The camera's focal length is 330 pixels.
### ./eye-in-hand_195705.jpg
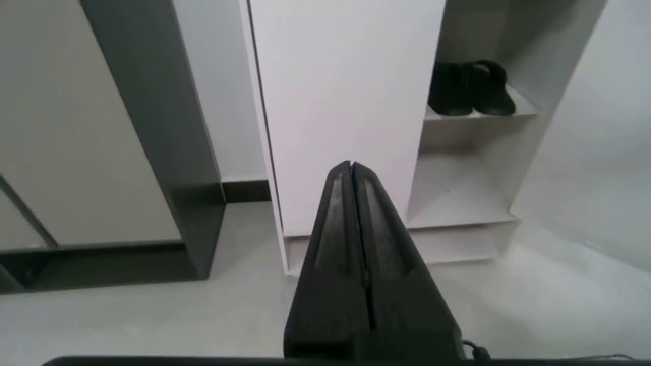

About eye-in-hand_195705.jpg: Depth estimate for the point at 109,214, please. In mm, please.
560 millimetres
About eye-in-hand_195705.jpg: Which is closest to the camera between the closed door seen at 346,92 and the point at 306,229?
The closed door seen at 346,92
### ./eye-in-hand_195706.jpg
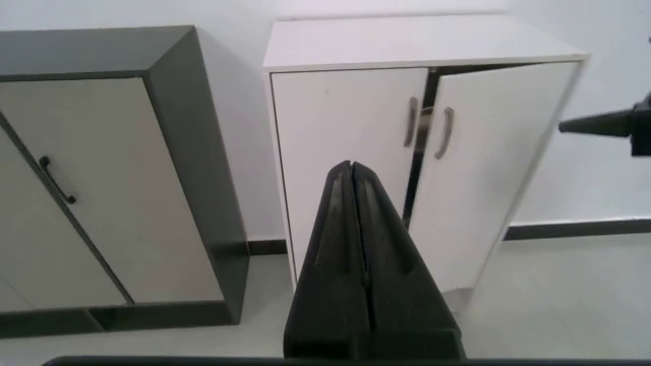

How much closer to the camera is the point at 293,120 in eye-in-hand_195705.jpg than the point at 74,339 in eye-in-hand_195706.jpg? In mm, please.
419 millimetres
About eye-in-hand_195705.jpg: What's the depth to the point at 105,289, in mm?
680 millimetres
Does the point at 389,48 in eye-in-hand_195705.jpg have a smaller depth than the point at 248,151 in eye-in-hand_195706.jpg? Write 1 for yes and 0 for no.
1
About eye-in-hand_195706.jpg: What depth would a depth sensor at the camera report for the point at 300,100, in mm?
511 millimetres
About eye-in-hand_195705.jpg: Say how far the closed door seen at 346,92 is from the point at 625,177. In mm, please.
441 millimetres
